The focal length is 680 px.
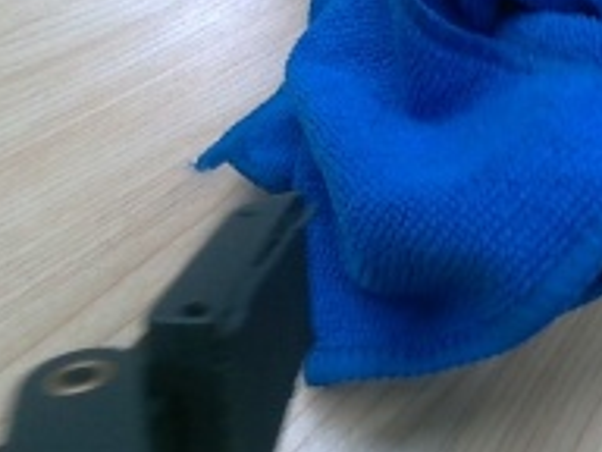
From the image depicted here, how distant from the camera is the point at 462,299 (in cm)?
12.6

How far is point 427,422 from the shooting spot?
0.479 feet

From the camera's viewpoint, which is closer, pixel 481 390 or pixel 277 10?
pixel 481 390

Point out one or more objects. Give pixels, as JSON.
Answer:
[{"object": "cloth", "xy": [475, 139]}]

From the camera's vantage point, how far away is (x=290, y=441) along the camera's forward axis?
0.147 meters

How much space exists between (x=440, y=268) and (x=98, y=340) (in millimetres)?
83

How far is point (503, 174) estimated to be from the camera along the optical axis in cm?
12.4

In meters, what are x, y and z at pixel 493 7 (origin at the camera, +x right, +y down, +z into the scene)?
(0.043, -0.049, 0.147)

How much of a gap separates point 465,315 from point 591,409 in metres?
0.044

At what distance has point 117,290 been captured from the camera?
0.569 ft

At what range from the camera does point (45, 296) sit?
17.4 cm

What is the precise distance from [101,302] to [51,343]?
13mm

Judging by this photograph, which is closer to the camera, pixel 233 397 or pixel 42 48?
pixel 233 397

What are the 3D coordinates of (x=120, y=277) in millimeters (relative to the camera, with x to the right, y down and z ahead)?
(-42, 12, 175)

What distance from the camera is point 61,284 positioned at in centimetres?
17.6

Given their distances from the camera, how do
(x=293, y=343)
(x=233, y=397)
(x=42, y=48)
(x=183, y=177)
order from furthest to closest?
(x=42, y=48), (x=183, y=177), (x=293, y=343), (x=233, y=397)

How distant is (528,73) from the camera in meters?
0.137
